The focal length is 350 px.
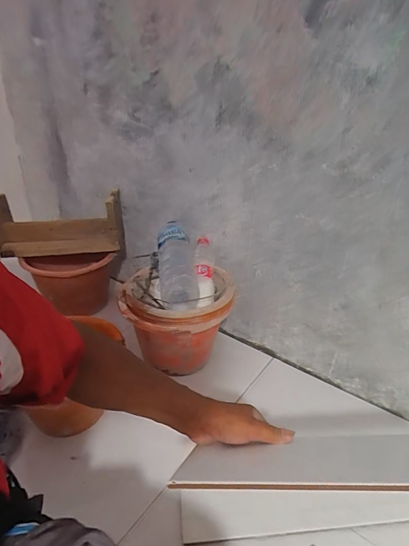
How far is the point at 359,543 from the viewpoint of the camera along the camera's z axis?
57.4 cm

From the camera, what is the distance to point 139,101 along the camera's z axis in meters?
0.926

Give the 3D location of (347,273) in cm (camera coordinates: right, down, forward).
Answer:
(30.0, 0.1, 73.3)

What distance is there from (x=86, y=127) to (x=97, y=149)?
7.7cm

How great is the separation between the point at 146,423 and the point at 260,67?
2.478 feet

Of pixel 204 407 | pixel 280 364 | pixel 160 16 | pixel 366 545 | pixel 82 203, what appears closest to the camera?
pixel 204 407

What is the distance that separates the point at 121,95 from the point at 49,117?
377 millimetres

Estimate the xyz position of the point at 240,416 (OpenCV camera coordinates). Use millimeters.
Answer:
(50, 195, 474)

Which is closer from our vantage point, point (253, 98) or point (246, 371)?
point (253, 98)

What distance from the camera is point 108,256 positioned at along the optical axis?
3.282ft

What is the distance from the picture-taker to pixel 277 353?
3.069 feet

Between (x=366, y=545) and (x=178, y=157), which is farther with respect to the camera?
(x=178, y=157)

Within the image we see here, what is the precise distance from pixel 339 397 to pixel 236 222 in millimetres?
501

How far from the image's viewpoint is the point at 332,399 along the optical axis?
0.866 metres

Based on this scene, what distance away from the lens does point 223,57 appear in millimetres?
728

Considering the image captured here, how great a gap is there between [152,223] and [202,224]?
169 millimetres

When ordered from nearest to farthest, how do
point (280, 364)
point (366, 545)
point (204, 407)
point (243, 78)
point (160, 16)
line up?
1. point (204, 407)
2. point (366, 545)
3. point (243, 78)
4. point (160, 16)
5. point (280, 364)

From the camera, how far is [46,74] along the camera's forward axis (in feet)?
3.619

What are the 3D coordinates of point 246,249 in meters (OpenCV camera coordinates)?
(0.105, -0.059, 0.874)

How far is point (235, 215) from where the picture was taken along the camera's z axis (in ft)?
2.801

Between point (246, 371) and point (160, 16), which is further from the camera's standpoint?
point (246, 371)

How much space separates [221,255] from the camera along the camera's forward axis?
0.931 m

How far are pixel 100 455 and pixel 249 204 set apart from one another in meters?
0.628
